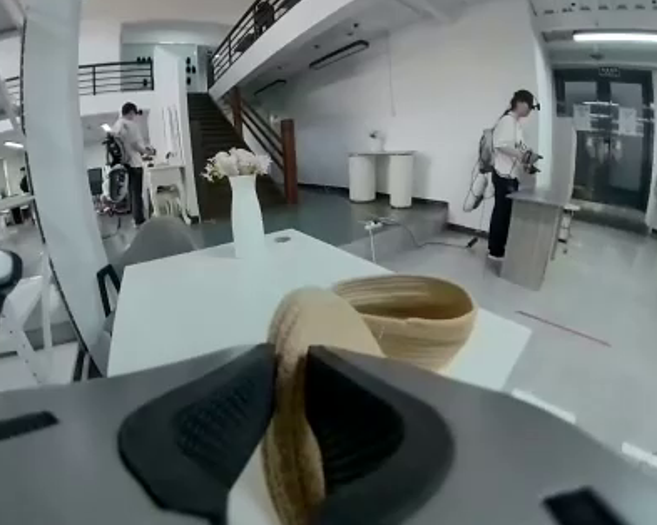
Distance, the spot at <293, 438> to the point at <341, 2>? In metres, please.
3.33 m
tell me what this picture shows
a gripper with dark fingers is holding part of a tan woven item over a white table, with a vase of flowers and a large open room behind it.
If I'm looking through this camera, how far away is the point at <269, 213>? In metres, please.
Depth: 3.30 m.
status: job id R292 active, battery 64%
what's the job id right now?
it's R292
In this picture, how far from the camera is the spot at <293, 438>? In metres, please.
That's 0.11 m.
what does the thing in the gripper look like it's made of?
it looks like coiled rope or some woven, straw-like fiber.
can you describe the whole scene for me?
it's a big white-walled indoor space with a staircase, railings upstairs and dark doors on the right. up close, a gripper holds a tan woven item at a white table with a white vase of pale flowers. two people stand at other tables in the background, each wearing a backpack and something on their head.
